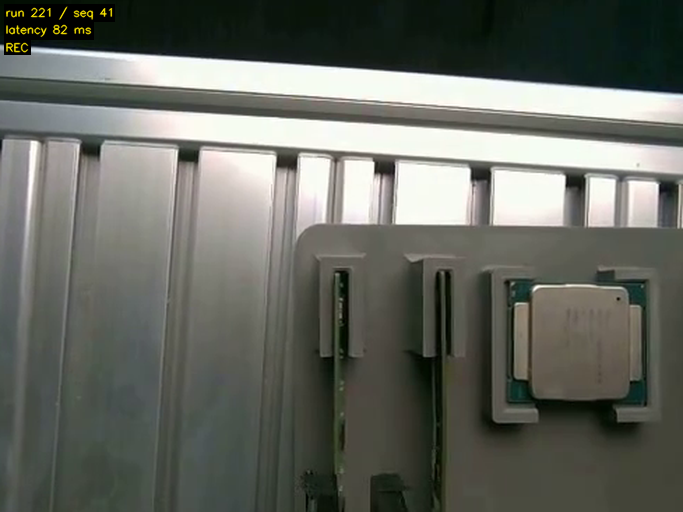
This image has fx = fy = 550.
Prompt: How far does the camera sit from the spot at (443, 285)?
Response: 18.9 centimetres.

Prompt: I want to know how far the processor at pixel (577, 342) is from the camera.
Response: 20.3 centimetres.

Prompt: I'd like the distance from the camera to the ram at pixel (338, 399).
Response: 19.4 centimetres.

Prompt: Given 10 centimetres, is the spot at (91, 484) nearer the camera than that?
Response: No.

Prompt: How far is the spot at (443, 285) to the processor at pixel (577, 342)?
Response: 5.9 centimetres.

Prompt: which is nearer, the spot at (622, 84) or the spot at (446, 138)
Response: The spot at (446, 138).

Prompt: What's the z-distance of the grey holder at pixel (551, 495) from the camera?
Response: 21.2 centimetres.

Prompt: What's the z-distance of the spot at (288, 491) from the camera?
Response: 21.3 centimetres.

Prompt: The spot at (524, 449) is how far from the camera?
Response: 21.2 centimetres.

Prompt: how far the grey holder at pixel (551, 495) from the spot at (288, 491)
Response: 10.3 centimetres.

